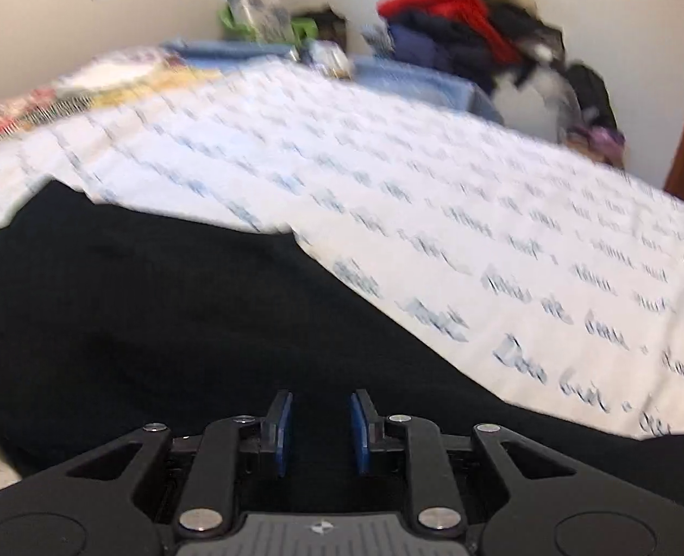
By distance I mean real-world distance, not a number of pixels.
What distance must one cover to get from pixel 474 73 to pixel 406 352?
180.3 cm

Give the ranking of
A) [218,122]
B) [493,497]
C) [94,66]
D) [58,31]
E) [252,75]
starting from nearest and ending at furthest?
[493,497]
[218,122]
[252,75]
[94,66]
[58,31]

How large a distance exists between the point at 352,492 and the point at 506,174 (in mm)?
430

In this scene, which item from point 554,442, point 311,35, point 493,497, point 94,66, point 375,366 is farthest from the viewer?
point 311,35

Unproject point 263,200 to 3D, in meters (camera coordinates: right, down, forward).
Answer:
(-0.071, -0.071, 0.362)

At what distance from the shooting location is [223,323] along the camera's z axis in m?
0.231

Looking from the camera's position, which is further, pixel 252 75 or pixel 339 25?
pixel 339 25

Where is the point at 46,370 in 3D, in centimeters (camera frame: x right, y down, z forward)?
(-17.1, 5.1, 18.5)

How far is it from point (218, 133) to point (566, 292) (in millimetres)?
452

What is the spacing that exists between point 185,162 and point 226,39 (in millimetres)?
2324

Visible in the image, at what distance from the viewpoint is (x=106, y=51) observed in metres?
1.673

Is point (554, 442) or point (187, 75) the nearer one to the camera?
point (554, 442)

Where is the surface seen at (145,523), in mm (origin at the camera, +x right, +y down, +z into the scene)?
(-29, 37, 48)

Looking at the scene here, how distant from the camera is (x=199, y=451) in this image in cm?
7.4

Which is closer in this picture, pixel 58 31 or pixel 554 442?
pixel 554 442

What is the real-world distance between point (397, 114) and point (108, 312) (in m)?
0.547

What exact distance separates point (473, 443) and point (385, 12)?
2.276 m

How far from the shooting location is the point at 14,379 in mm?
174

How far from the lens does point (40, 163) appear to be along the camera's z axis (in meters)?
0.430

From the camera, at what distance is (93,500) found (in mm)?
50

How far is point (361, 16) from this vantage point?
2.441m

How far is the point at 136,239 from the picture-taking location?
29.8 cm

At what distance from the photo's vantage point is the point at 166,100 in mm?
611
